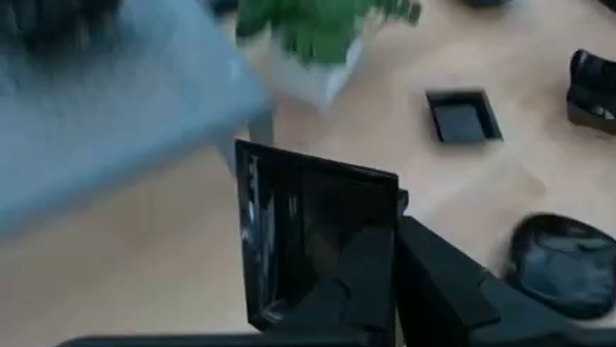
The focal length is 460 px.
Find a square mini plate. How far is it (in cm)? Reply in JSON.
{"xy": [460, 106], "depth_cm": 45.7}
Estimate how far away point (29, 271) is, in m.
0.332
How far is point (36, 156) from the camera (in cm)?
21.5
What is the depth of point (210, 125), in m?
0.236
